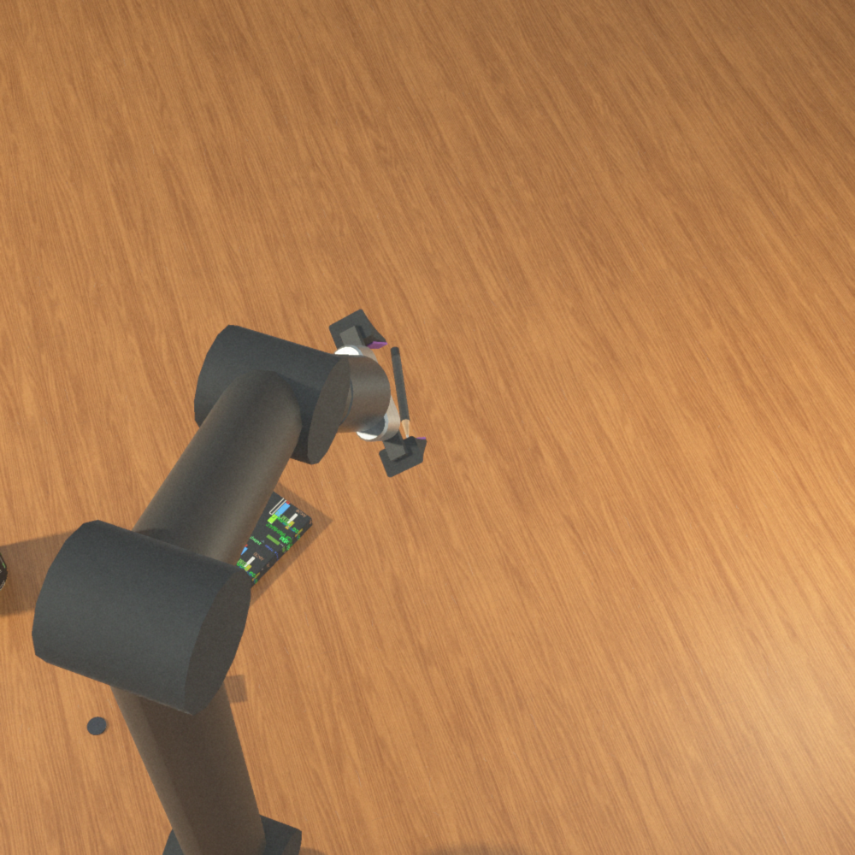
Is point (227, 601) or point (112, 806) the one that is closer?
point (227, 601)

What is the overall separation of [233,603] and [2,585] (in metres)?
0.82

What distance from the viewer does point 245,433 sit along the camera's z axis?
39.77 inches

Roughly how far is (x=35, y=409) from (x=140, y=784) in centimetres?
52.3

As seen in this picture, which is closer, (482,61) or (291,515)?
(291,515)

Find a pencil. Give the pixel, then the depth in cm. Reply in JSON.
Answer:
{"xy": [400, 389], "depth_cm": 136.2}

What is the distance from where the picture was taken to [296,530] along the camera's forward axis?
1.62 meters

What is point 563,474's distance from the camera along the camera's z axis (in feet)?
5.54

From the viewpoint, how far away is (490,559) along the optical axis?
1.62 meters

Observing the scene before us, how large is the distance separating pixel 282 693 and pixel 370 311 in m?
0.55

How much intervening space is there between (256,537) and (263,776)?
28.6 cm

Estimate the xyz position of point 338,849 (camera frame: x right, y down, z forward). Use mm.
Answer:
(-92, 436, 1420)

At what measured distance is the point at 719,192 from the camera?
1964mm

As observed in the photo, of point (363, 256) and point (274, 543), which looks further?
point (363, 256)

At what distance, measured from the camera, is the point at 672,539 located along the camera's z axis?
163.6 cm

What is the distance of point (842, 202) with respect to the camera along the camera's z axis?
6.420 ft

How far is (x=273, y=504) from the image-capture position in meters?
1.64

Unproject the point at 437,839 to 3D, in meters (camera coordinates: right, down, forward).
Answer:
(0.010, 0.427, 1.427)
